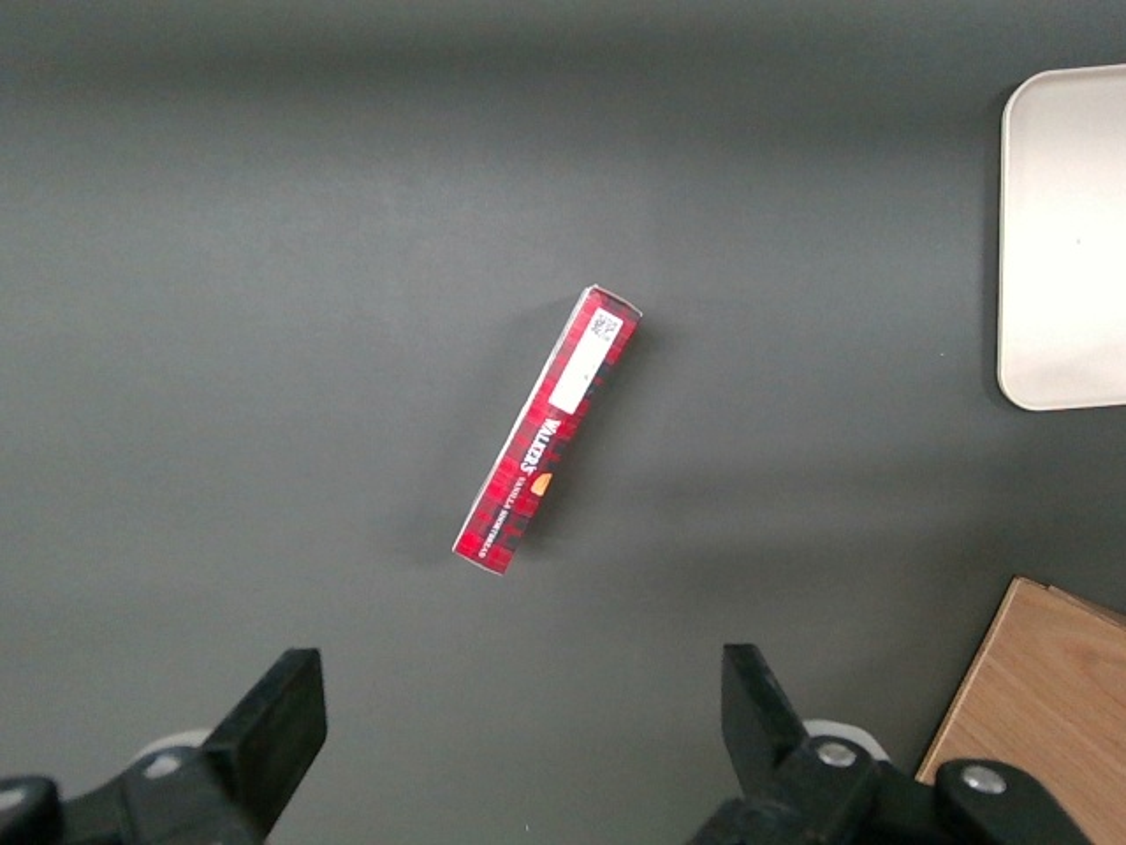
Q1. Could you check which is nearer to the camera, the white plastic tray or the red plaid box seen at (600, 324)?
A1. red plaid box

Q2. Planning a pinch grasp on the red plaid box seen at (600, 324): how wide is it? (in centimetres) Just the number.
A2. 4.0

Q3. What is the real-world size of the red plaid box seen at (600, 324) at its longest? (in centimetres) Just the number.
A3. 21.4

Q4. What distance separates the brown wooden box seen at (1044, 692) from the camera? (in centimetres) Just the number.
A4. 51.8

